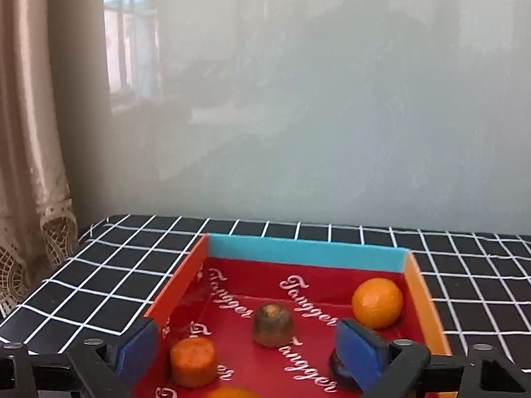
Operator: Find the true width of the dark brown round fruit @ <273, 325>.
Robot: About 29 mm.
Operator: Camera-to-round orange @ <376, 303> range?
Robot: Looks like 257 mm.
